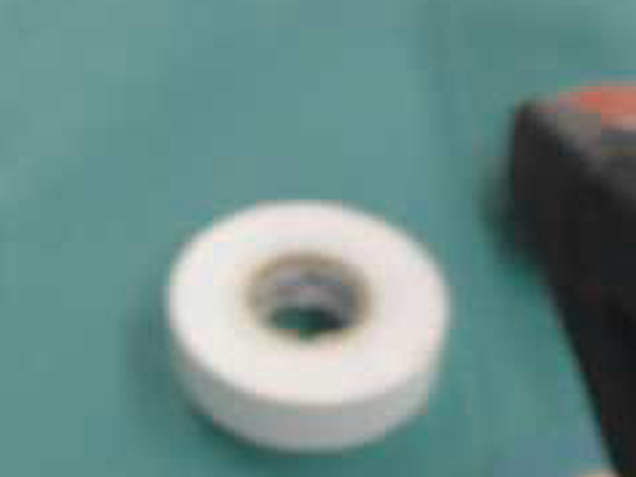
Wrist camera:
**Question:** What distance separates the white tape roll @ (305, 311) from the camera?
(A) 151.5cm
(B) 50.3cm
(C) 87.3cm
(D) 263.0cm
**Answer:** B

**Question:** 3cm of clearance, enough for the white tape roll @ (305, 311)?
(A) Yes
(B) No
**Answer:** B

